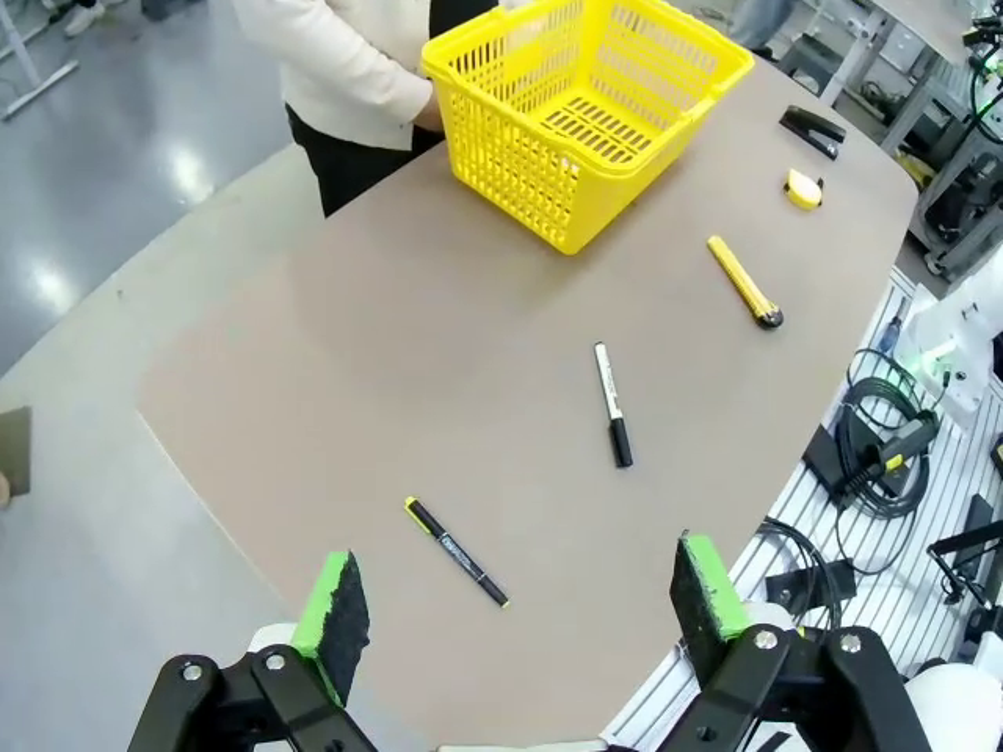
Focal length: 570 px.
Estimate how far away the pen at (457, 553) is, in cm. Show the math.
Real size: about 13.1 cm
Opposite edges: (408, 500), (505, 605)
Size in pixels = sqrt((505 - 408)^2 + (605 - 500)^2) = 143 px
Distance = focal length * real size / size in pixels = 570 * 13.1 / 143 = 52.2 cm
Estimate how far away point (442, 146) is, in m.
0.698
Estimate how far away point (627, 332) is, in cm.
61.7
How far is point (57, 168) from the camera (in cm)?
173.3
